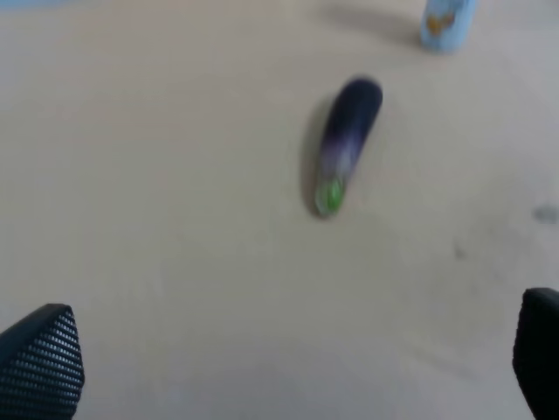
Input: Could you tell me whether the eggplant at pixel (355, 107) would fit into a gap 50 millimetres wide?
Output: Yes
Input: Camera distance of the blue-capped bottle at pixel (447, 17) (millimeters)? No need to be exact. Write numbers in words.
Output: Five hundred four millimetres
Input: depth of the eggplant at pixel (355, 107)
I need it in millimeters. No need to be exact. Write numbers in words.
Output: Four hundred fifty-three millimetres
